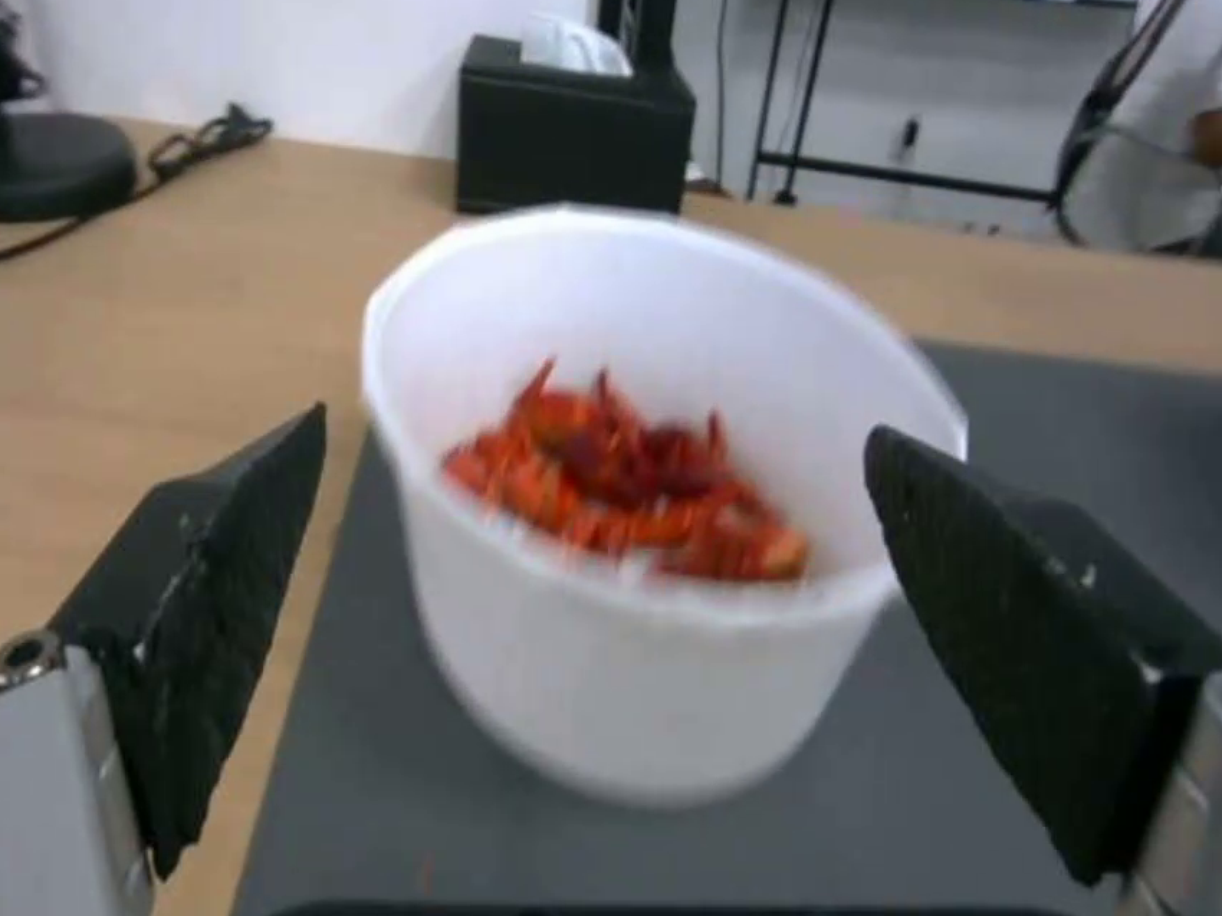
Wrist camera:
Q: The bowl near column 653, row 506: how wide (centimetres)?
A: 18.3 cm.
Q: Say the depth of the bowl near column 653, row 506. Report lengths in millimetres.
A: 334 mm.
